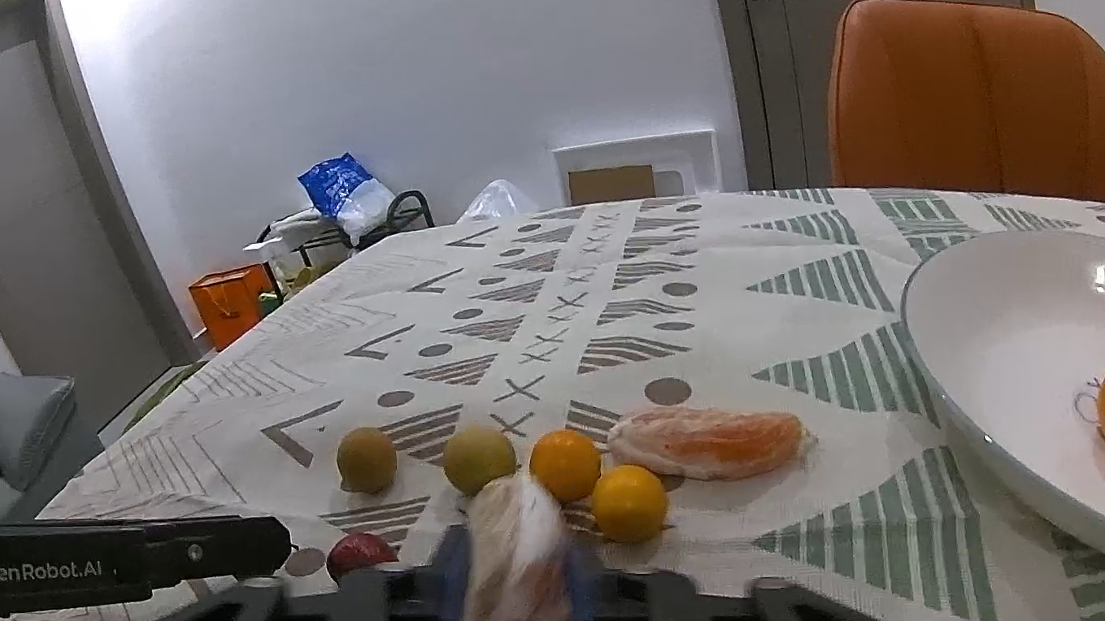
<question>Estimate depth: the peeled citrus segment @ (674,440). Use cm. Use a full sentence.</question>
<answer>The peeled citrus segment @ (674,440) lies at roughly 19.9 cm from the camera.</answer>
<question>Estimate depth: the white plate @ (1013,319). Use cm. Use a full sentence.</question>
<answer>The white plate @ (1013,319) lies at roughly 19.9 cm from the camera.</answer>
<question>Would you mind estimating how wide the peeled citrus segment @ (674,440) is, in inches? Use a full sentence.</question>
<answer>Width-wise, the peeled citrus segment @ (674,440) comes in at 0.9 in.</answer>
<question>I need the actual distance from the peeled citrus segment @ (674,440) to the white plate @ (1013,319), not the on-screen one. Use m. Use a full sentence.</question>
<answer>The actual distance between the peeled citrus segment @ (674,440) and the white plate @ (1013,319) is close to 0.170 m.</answer>
